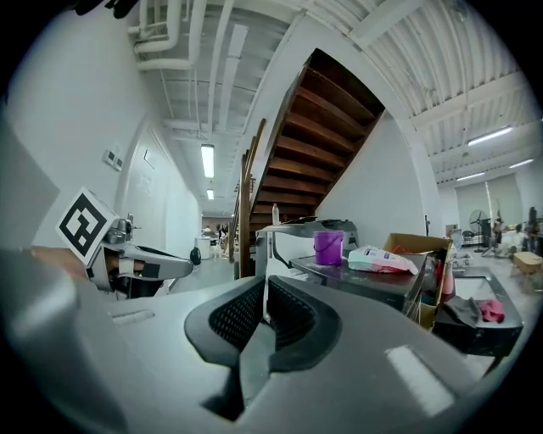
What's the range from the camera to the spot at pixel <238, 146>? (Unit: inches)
Approximately 80.9 inches.
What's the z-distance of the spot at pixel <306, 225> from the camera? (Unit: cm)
Roughly 101.7 centimeters from the viewpoint.
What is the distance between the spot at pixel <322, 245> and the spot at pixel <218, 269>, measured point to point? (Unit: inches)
It's about 130.1 inches.
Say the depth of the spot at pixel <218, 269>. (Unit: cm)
313.9 centimeters from the camera.
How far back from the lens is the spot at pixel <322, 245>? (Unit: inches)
I'd estimate 23.4 inches.
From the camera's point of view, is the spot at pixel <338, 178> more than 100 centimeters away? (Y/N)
Y.
